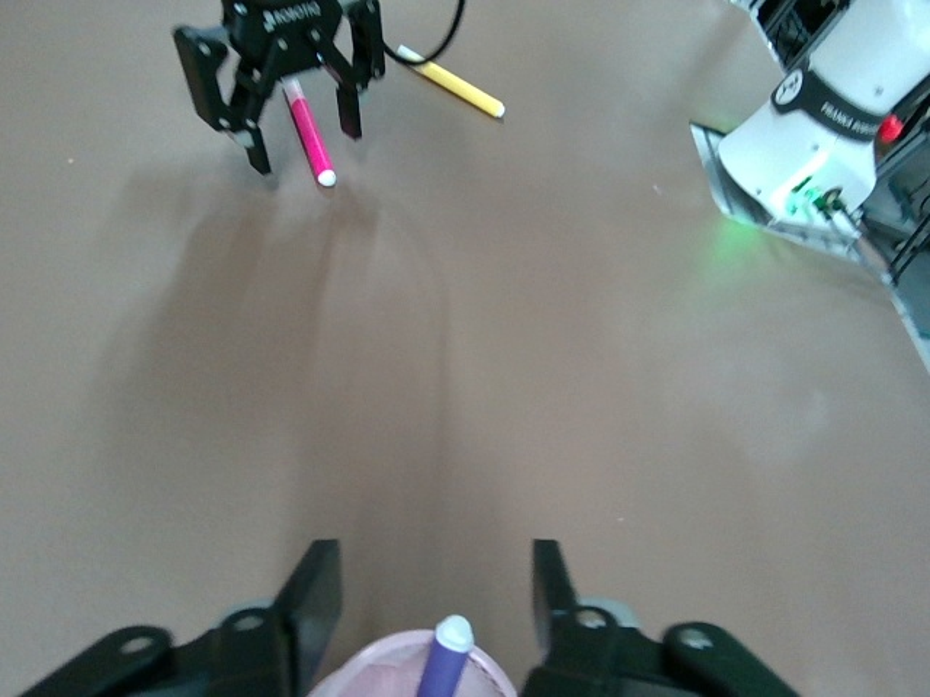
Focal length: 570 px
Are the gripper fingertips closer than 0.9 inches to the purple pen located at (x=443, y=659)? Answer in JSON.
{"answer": false}
